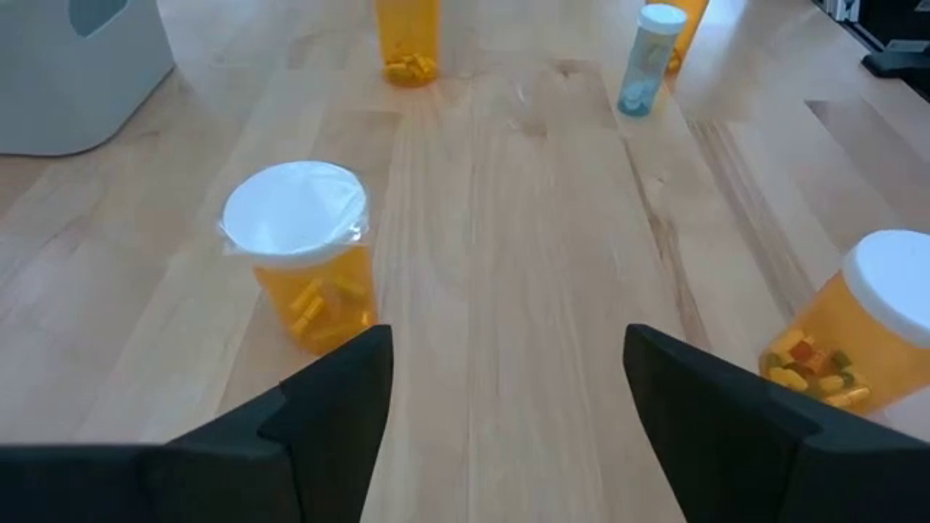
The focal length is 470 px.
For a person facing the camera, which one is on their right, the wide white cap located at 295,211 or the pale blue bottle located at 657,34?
The wide white cap
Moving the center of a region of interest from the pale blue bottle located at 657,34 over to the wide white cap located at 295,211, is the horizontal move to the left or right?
Left
